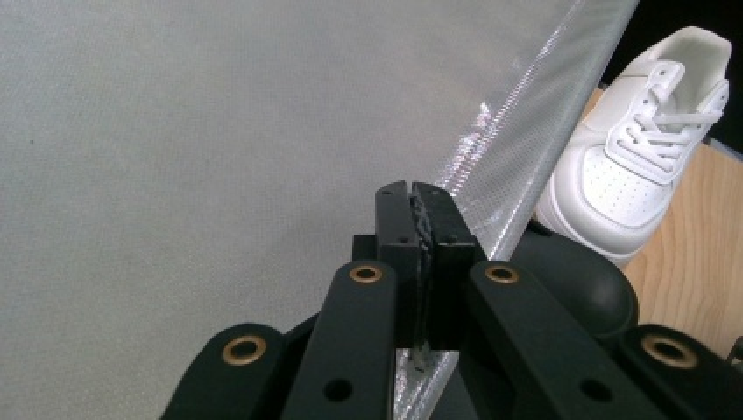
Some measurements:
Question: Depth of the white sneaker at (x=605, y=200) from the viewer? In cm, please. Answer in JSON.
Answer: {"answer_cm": 30.6}

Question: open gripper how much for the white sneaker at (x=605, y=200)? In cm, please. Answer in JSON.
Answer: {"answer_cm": 9.0}

